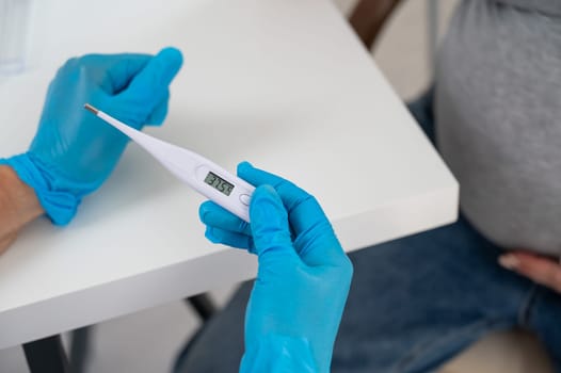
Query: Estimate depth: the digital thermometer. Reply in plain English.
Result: Seen from the camera, the digital thermometer lies at a depth of 62.3cm.
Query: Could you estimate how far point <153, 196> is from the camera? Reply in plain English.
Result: The camera sees point <153, 196> at a depth of 69.9cm.
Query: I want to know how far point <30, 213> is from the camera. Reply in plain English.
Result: From the lens, point <30, 213> is about 68.0cm away.
